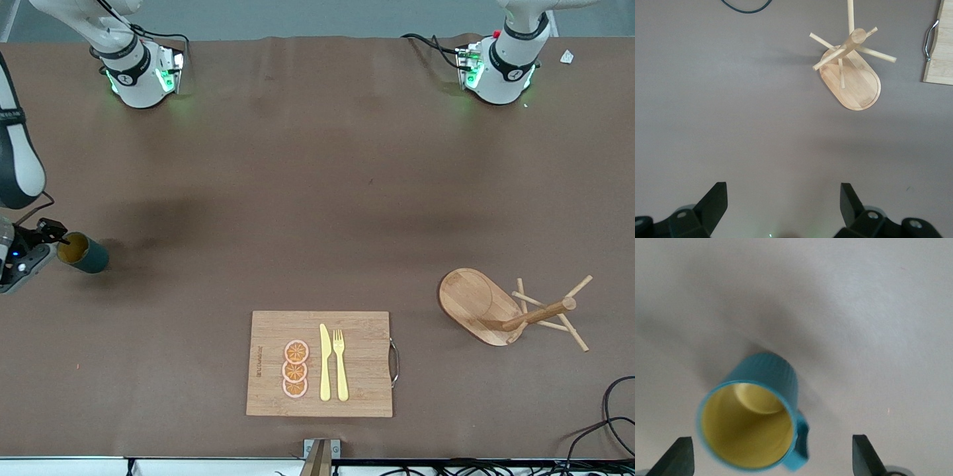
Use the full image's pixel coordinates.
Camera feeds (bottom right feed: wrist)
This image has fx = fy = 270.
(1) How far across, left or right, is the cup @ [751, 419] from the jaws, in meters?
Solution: left by 0.030
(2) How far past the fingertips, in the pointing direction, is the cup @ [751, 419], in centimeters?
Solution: 11.7
